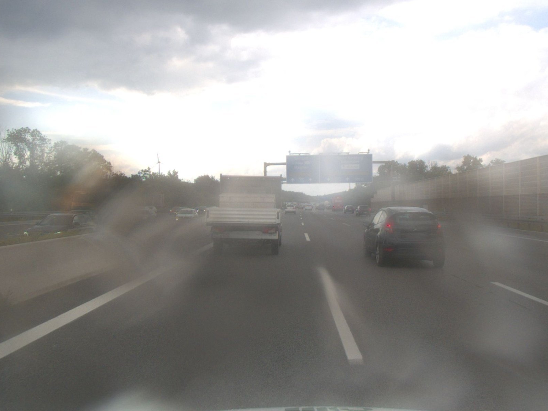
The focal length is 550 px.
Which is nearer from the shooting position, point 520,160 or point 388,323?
point 388,323

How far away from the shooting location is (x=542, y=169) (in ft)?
152

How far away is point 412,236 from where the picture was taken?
470 inches

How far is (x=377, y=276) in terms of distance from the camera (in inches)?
468

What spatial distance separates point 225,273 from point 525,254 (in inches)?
423

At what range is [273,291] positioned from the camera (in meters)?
9.91

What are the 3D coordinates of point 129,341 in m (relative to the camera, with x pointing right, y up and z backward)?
(-1.61, -1.45, -6.26)

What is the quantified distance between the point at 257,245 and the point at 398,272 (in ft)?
18.6

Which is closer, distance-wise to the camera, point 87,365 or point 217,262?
point 87,365

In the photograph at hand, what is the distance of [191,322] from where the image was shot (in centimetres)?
733

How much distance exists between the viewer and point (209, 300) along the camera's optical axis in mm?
9006

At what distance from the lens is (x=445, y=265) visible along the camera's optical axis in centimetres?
1217

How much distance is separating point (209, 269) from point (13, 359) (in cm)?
762

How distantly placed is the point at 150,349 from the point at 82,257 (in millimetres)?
6166

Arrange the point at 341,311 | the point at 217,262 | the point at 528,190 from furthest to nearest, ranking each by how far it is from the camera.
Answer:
the point at 528,190, the point at 217,262, the point at 341,311

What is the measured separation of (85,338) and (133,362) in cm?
125

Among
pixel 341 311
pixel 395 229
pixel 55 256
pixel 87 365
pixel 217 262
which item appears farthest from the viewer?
pixel 217 262

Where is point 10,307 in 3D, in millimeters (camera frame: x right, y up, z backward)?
(-3812, -1403, -8197)

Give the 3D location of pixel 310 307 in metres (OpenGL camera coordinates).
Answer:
(0.54, -1.45, -8.29)

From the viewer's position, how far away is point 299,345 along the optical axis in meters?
6.14

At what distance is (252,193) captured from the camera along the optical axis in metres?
16.6

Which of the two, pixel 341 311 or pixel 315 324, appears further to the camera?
pixel 341 311

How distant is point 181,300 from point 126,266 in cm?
513
